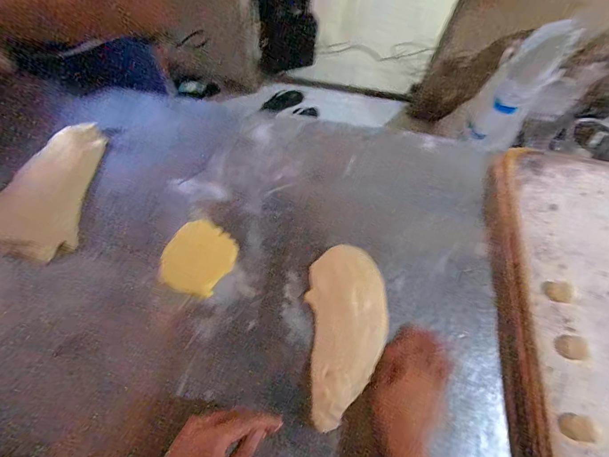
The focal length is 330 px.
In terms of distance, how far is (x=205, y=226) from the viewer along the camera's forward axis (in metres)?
0.56

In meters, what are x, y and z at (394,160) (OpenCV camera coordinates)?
(0.185, -0.140, 0.672)

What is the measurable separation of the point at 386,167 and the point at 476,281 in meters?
0.27

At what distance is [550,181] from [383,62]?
66.96 inches

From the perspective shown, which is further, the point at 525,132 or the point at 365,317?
the point at 525,132

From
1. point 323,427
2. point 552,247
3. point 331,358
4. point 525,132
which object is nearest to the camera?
point 323,427

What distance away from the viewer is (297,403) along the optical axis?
45.8 centimetres

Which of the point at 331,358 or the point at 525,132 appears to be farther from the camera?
the point at 525,132

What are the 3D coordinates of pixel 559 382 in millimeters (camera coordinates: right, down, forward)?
(346, 209, 443)

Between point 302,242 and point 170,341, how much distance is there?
253 millimetres

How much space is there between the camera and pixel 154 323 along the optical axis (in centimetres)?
48.3

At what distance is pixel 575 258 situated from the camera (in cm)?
52.9

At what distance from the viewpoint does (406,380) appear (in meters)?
0.46

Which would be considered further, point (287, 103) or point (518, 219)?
point (287, 103)

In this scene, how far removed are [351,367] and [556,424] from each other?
0.882ft

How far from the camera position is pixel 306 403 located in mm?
457

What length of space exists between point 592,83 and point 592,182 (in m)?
1.30

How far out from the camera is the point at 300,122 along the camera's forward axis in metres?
0.68

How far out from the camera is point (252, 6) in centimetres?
177.9

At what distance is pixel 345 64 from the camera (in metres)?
2.01

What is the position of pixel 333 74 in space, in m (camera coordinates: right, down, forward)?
(0.180, -0.955, 2.021)

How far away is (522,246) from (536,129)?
59.78 inches

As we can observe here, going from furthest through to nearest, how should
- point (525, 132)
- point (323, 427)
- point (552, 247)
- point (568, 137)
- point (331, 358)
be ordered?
point (525, 132) > point (568, 137) > point (552, 247) > point (331, 358) > point (323, 427)
